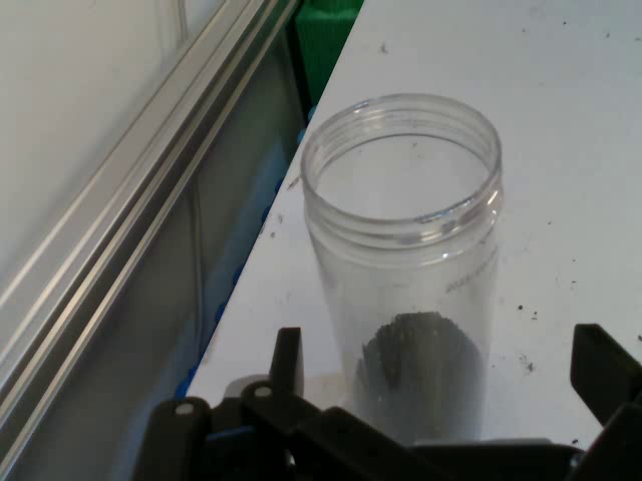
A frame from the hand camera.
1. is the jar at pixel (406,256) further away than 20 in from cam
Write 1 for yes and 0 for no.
0
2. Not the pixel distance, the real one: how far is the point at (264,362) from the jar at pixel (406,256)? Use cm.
20.0 cm
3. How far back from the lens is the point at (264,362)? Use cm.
35.6 cm
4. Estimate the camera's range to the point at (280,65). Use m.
0.946 m
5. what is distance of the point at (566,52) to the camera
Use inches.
19.7 in
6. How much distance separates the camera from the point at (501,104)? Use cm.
47.0 cm
